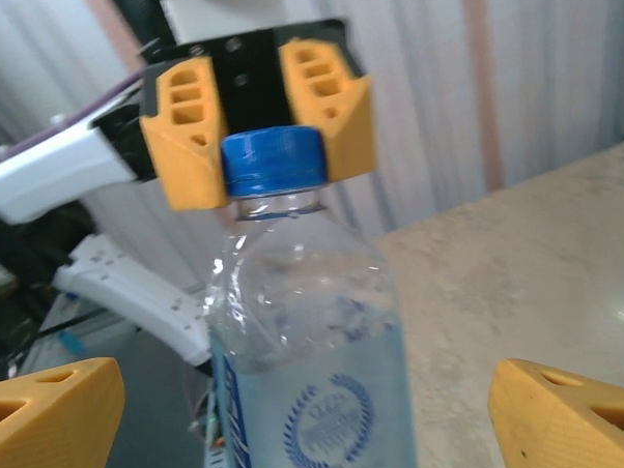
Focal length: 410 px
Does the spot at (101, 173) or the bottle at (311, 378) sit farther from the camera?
the spot at (101, 173)

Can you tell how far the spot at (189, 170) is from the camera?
around 5.0 inches

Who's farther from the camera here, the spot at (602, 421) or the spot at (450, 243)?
the spot at (450, 243)

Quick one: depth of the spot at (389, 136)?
around 29.3 inches

